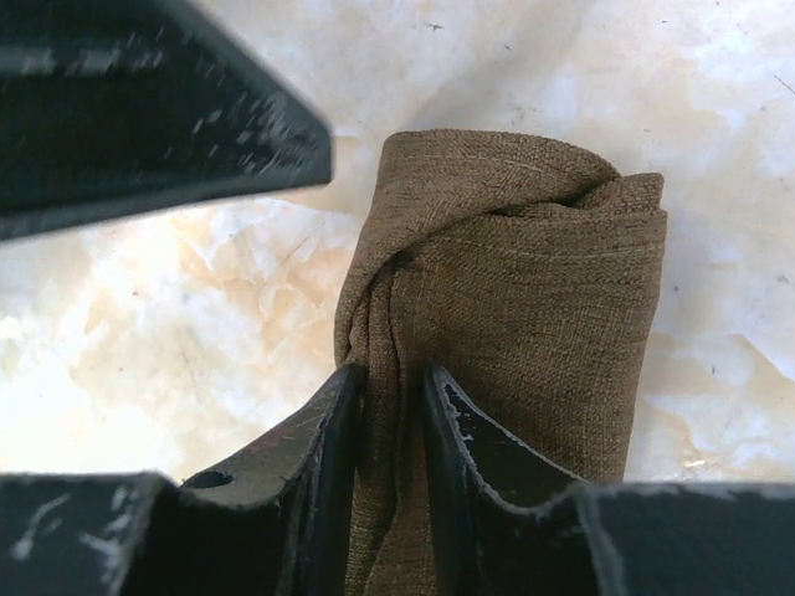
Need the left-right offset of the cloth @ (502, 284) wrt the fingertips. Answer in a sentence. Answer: Measured left/right from the fingertips, the cloth sits 1.1 inches right.
